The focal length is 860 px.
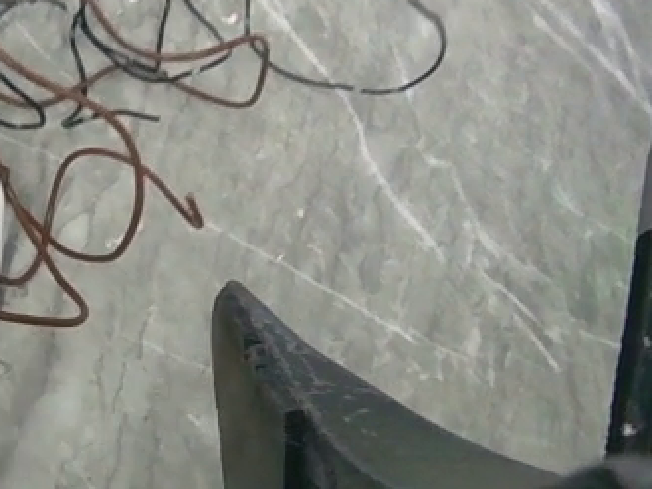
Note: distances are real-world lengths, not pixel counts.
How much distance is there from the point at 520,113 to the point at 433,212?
7.0 centimetres

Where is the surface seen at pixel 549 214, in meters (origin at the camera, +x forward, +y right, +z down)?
(0.339, 0.079, -0.012)

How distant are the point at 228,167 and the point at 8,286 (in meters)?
0.08

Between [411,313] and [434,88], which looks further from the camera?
[434,88]

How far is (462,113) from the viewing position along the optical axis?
33.2cm

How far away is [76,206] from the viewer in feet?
0.76

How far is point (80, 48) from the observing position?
249 mm

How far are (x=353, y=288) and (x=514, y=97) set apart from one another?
120 millimetres

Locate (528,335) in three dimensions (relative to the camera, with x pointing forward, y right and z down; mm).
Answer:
(312, 65, 30)

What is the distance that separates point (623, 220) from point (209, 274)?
0.603ft

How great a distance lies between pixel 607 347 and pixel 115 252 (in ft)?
0.61

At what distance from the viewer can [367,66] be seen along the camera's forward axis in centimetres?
31.4

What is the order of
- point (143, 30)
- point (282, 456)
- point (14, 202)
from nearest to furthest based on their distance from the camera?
point (282, 456) < point (14, 202) < point (143, 30)

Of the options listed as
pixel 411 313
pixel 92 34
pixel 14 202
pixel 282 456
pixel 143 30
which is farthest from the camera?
pixel 411 313

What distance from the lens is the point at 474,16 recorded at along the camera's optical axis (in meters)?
0.36

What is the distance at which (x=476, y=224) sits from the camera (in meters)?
0.32

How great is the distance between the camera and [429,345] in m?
0.29

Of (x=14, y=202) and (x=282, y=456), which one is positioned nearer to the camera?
(x=282, y=456)

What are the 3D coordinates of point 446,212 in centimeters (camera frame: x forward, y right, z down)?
(31.0, 3.9, -1.1)

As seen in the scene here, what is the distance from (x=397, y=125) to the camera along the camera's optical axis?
1.023ft

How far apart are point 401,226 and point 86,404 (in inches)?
4.99

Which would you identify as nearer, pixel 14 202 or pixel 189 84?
pixel 14 202

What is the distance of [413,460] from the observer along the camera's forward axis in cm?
8.0
